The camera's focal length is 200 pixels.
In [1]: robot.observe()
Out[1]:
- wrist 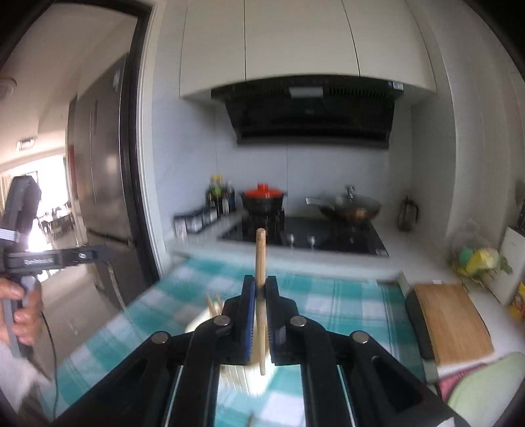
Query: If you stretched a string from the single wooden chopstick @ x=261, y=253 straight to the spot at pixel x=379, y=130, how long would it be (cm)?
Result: 106.7
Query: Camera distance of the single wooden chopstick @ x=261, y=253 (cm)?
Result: 13.5
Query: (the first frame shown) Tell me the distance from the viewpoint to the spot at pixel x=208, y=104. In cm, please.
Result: 111.0
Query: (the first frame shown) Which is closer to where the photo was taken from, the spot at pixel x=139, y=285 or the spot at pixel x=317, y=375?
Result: spot at pixel x=317, y=375
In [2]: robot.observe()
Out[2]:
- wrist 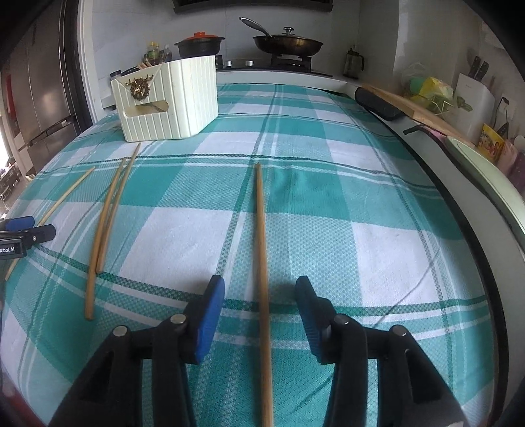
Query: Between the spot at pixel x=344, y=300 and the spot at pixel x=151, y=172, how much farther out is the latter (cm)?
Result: 9.6
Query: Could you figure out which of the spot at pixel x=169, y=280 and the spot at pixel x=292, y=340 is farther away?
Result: spot at pixel x=169, y=280
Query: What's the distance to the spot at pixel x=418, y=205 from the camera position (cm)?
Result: 18.2
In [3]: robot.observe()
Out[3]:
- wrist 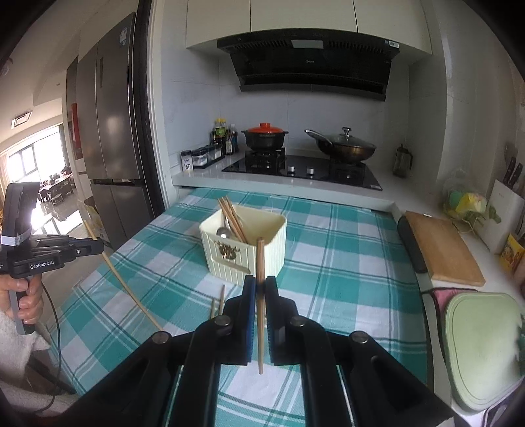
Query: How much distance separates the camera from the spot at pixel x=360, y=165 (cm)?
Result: 86.6
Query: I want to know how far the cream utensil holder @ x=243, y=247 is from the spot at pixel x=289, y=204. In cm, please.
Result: 43.7
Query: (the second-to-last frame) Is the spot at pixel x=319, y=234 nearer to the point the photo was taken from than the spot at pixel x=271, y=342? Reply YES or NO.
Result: NO.
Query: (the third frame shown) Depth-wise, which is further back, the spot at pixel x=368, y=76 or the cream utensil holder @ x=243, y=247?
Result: spot at pixel x=368, y=76
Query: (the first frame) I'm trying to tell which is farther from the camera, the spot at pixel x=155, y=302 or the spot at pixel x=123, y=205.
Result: spot at pixel x=123, y=205
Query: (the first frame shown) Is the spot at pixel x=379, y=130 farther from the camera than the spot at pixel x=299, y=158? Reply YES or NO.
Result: NO.
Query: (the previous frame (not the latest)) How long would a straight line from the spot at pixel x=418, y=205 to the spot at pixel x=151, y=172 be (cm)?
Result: 32.3
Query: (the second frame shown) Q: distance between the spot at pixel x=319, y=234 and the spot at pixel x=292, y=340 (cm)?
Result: 8.3
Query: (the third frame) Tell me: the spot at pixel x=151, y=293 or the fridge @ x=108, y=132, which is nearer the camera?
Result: spot at pixel x=151, y=293
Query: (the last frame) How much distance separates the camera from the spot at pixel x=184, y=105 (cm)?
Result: 90.2
